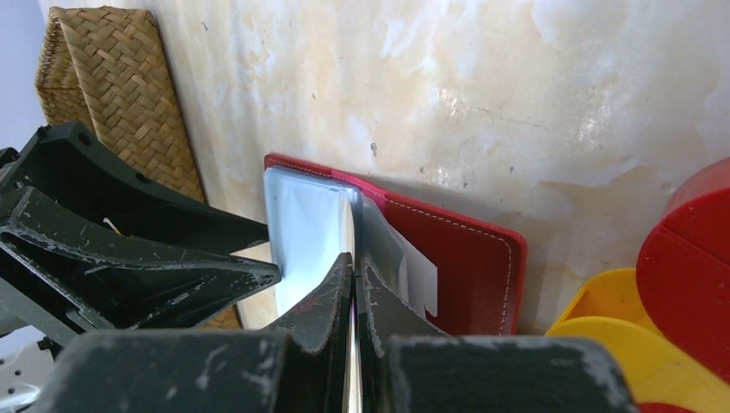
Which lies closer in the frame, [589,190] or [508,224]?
[589,190]

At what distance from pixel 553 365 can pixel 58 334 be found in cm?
21.4

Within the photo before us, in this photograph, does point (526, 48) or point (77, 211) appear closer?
point (526, 48)

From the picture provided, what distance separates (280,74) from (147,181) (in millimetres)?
95

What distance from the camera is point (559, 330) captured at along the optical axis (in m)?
0.091

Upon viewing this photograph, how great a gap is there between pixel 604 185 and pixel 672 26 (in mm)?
40

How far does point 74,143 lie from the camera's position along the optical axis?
0.175 m

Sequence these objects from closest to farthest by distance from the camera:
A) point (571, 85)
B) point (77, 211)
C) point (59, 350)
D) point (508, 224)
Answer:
1. point (571, 85)
2. point (508, 224)
3. point (77, 211)
4. point (59, 350)

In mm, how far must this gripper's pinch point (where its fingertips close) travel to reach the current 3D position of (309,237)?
53

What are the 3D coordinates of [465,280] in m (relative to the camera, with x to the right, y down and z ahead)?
(0.037, 0.027, 0.138)

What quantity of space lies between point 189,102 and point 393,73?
0.203m

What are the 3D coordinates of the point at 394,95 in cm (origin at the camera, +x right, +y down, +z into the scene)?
(1.1, -4.4, 14.5)

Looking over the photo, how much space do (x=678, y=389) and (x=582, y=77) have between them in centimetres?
7.6

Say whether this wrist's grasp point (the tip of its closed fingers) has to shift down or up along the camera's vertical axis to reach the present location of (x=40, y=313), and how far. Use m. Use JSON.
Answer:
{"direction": "down", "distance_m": 0.025}

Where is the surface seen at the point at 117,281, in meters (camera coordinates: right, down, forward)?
(-0.120, 0.035, 0.178)

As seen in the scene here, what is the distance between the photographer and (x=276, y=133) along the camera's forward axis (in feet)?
0.691

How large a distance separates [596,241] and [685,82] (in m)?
0.046

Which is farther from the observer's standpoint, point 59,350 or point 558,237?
point 59,350

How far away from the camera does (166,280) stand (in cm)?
18.6

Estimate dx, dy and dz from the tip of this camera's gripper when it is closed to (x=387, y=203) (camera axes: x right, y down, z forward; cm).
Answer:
(1.3, -2.3, 0.7)

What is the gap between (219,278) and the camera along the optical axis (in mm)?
193

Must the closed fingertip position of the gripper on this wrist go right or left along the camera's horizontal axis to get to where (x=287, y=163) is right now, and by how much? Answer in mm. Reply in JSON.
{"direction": "left", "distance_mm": 39}

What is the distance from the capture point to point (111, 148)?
26.2 centimetres

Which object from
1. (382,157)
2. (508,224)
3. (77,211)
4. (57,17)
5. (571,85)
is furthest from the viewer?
(57,17)

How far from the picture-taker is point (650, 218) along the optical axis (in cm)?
9.7

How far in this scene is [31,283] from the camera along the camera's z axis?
0.522 feet

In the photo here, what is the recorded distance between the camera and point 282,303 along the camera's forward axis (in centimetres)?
23.0
